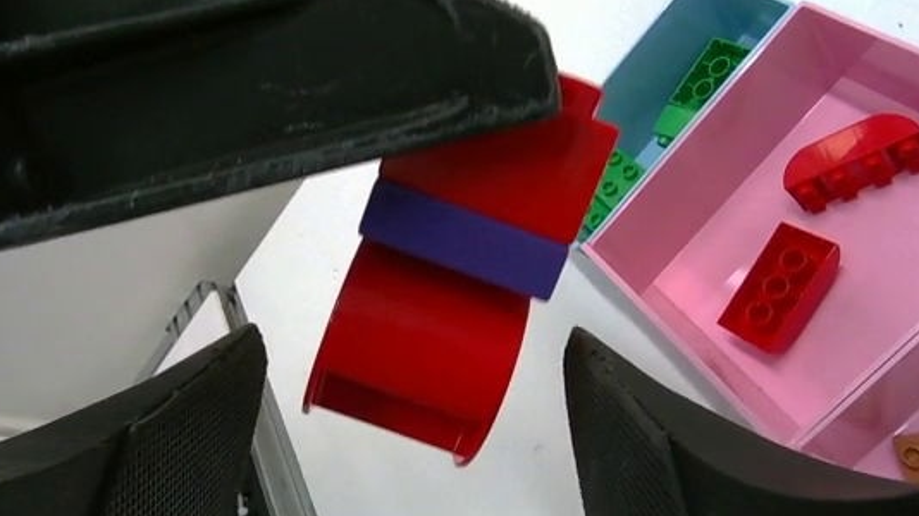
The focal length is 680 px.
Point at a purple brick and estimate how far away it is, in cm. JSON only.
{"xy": [434, 231], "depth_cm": 10.4}
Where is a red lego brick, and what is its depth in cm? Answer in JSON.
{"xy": [787, 284], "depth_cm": 34.1}
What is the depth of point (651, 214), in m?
0.382
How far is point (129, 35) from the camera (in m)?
0.089
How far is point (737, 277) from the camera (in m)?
0.382
